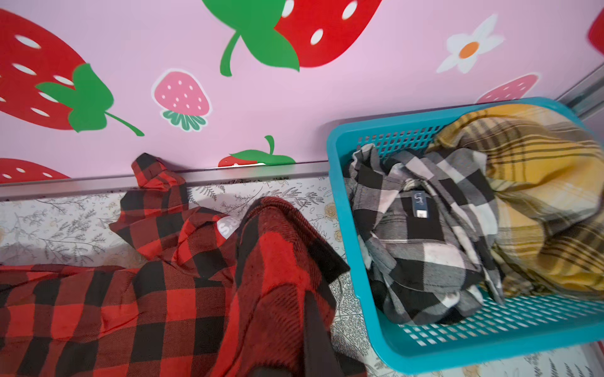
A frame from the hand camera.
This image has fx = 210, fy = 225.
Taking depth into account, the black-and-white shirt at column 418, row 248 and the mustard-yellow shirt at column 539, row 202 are 16.3 centimeters apart.
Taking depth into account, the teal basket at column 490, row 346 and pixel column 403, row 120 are 24.7 centimeters apart.
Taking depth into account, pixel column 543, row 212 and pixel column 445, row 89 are 18.1 centimeters apart.
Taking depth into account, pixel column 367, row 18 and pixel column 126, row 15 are 22.2 centimeters apart.
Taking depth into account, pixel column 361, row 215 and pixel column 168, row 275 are 28.1 centimeters apart.
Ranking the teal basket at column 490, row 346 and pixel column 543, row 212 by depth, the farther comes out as pixel column 543, row 212.
